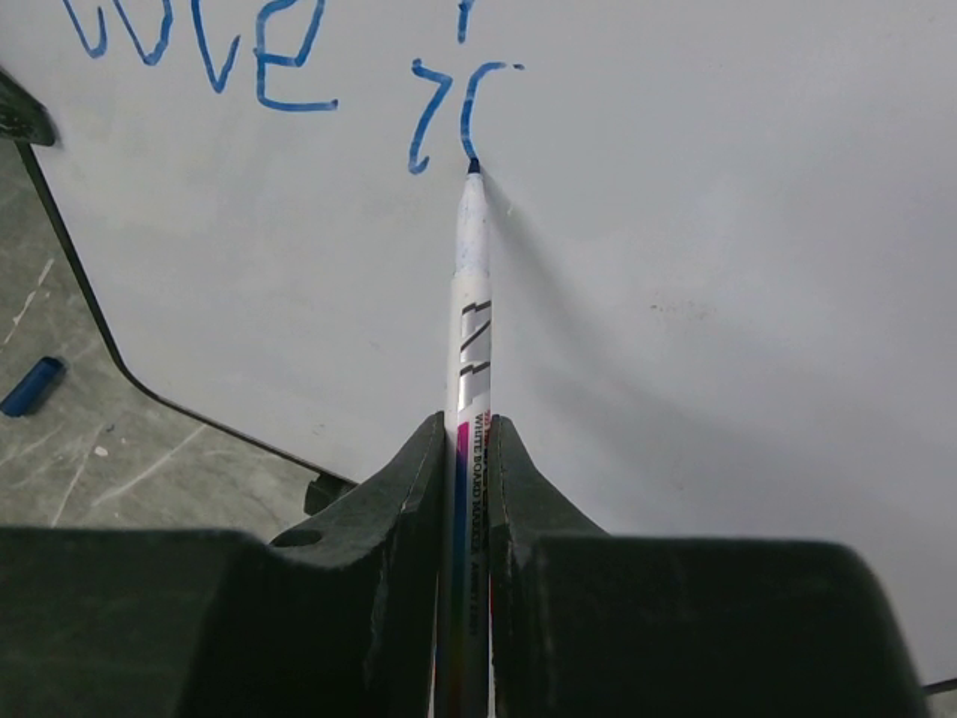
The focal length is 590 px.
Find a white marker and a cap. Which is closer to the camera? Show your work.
White marker: pixel (471, 284), depth ≈ 13.6 cm
Cap: pixel (30, 383), depth ≈ 32.8 cm
Comparison: 13.6 < 32.8
Answer: white marker
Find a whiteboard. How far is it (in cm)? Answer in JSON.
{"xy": [718, 298], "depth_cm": 16.6}
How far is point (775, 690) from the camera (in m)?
0.028
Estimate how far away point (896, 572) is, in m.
0.223
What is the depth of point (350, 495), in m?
0.095
